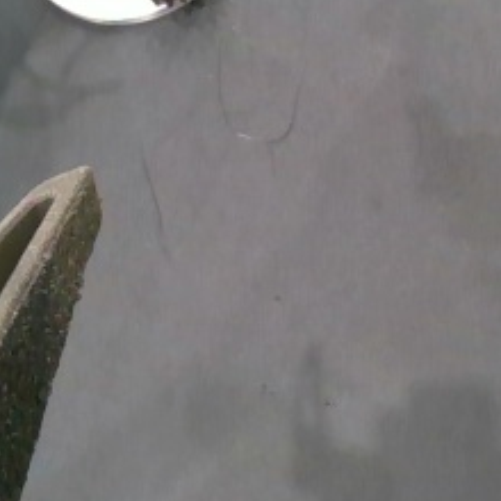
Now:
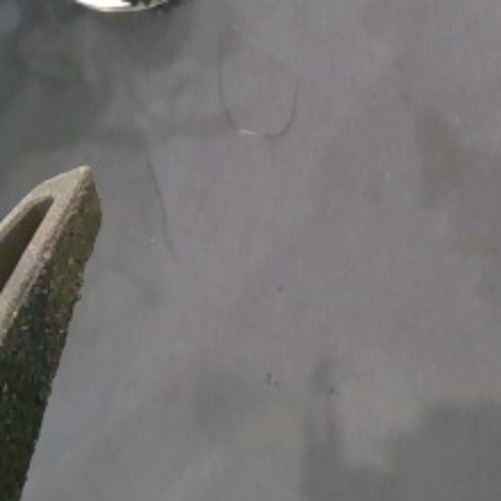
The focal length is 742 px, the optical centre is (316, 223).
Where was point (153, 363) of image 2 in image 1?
[147, 370]
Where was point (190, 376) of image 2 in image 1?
[183, 384]
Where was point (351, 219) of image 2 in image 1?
[351, 228]
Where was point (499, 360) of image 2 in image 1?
[497, 376]
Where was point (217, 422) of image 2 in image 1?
[211, 431]
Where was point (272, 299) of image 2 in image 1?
[268, 308]
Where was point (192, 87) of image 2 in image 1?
[190, 88]
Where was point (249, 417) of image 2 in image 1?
[243, 427]
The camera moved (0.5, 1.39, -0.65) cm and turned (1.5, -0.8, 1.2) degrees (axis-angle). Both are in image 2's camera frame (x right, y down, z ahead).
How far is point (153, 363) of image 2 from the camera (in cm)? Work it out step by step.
Same point in image 1: (147, 370)
Lens distortion: small
With the camera's turn undone = (147, 370) rotated by (-1.5, 0.8, -1.2) degrees = (160, 393)
Disparity in y = 393 − 363 = 30 px
Pixels from centre = 393 − 223 = 170 px
Depth = (focal length × move down − pixels from centre × move ahead) / disparity = (742 × 1.39 − 170 × (-0.65)) / 30 = (1031.38 − (-110.5)) / 30 = 1141.88 / 30 = 38.1 cm
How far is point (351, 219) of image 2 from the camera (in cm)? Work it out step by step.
Same point in image 1: (351, 228)
Lens distortion: small
With the camera's turn undone = (351, 228) rotated by (-1.5, 0.8, -1.2) degrees = (362, 247)
Disparity in y = 247 − 219 = 28 px
Pixels from centre = 247 − 223 = 24 px
Depth = (focal length × move down − pixels from centre × move ahead) / disparity = (742 × 1.39 − 24 × (-0.65)) / 28 = (1031.38 − (-15.6)) / 28 = 1046.98 / 28 = 37.4 cm
